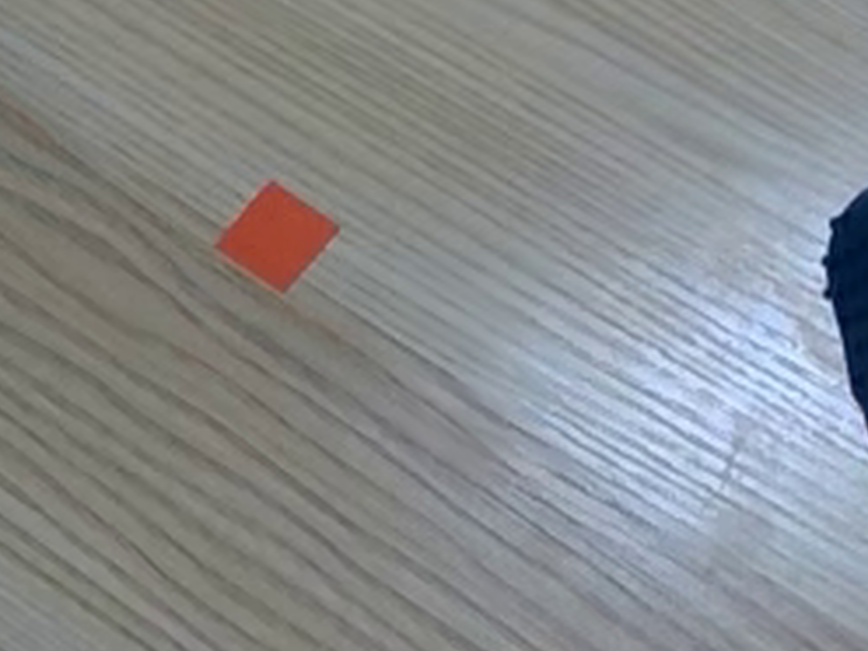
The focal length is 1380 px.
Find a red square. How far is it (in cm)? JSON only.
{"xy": [281, 232], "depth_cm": 30.3}
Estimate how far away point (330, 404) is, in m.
0.288
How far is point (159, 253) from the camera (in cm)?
29.8
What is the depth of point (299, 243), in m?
0.303
